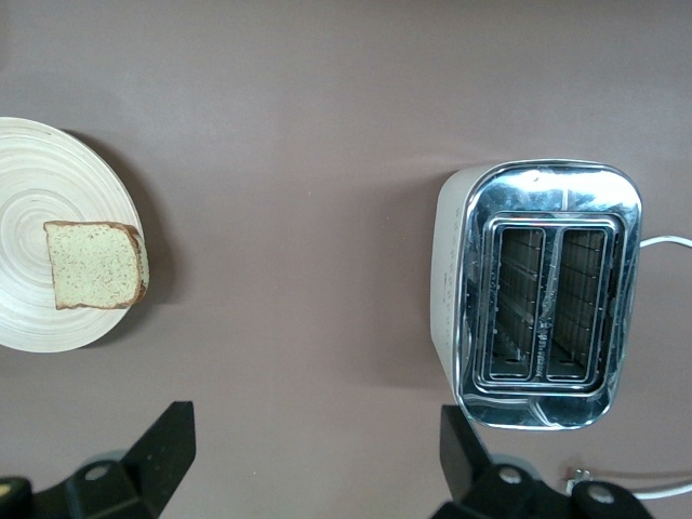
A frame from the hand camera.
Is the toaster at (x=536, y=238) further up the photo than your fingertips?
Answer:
yes
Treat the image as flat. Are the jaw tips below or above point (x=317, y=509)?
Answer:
above
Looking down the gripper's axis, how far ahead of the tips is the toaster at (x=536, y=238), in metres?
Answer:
approximately 0.211 m
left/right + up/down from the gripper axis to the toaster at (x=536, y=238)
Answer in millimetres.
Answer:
right 179 mm / up 56 mm
